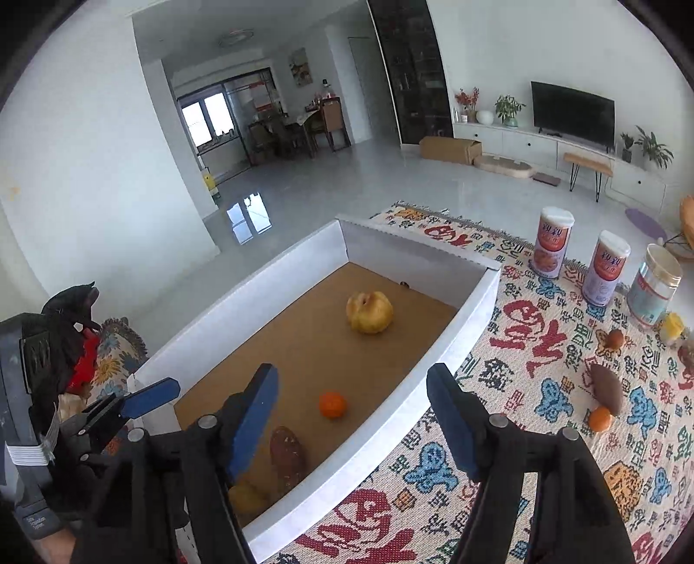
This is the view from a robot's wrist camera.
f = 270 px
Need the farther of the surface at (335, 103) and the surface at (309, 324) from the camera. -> surface at (335, 103)
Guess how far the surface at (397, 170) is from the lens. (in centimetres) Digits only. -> 245
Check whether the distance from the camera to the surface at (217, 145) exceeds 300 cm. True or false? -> true
